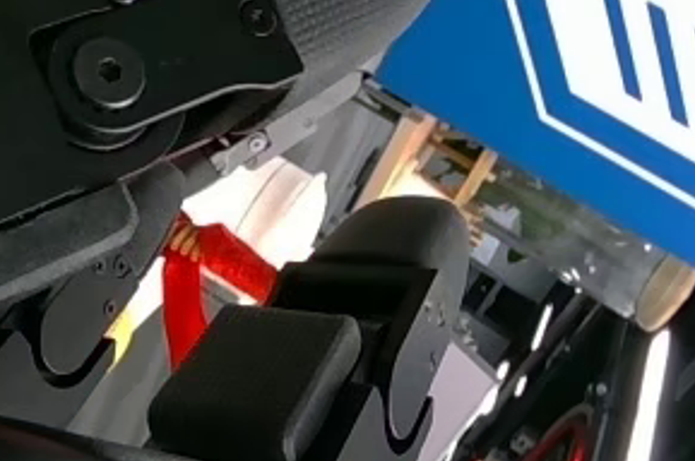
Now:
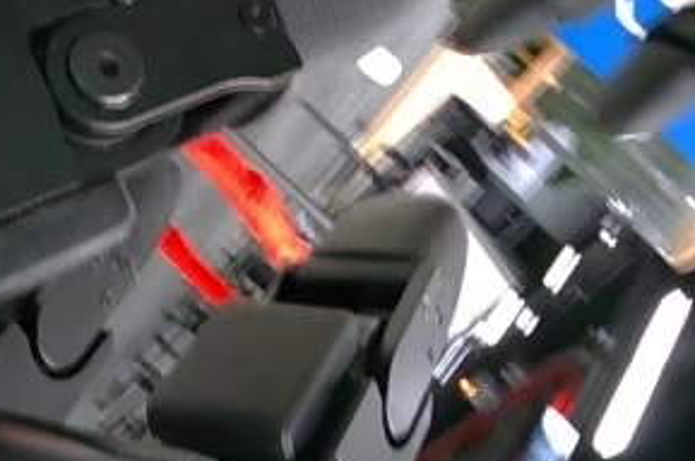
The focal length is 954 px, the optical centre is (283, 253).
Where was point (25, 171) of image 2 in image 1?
on the gripper
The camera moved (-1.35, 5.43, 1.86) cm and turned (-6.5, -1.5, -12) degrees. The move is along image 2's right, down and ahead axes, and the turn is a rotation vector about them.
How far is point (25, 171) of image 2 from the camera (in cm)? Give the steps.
Same point in image 1: it moves with the camera, so can't triangulate
Depth by eye ≈ 7.9 cm
